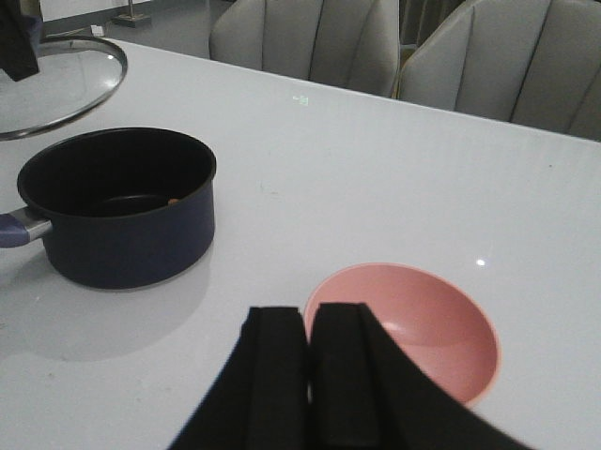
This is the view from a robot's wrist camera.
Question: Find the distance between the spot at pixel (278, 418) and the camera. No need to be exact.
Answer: 3 inches

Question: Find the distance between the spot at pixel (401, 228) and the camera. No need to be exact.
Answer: 21 inches

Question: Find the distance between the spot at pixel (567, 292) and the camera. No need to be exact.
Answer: 18 inches

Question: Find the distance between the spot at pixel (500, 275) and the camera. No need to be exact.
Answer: 18 inches

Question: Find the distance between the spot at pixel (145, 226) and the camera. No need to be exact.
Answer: 15 inches

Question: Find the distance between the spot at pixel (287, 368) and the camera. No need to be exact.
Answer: 3 inches

